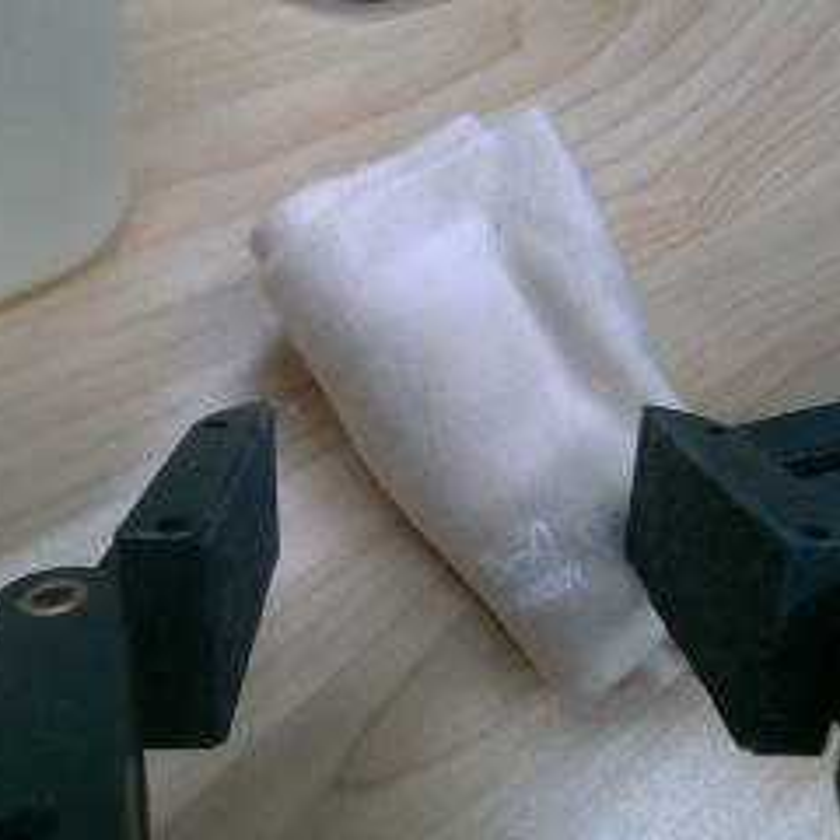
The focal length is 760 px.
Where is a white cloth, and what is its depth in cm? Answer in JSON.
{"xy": [449, 281], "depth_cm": 11.8}
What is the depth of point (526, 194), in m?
0.121
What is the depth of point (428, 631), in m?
0.123
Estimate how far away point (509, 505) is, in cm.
11.5
